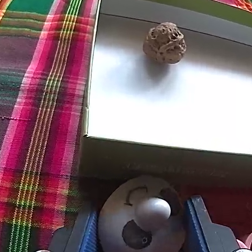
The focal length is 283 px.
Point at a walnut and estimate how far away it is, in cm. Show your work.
Pixel: (166, 43)
Edges: (146, 33), (184, 53)
Span in pixels = sqrt((184 - 146)^2 + (53 - 33)^2) = 43 px
Physical span: about 2.8 cm
Distance from the camera = focal length * physical span / span in pixels = 283 * 2.8 / 43 = 18.4 cm
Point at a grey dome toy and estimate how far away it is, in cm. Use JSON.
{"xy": [142, 232], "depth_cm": 10.2}
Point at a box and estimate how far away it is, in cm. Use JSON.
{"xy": [233, 161], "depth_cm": 12.7}
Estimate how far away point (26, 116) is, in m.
0.15
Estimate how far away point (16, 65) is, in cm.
16.8
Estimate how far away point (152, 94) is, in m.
0.18
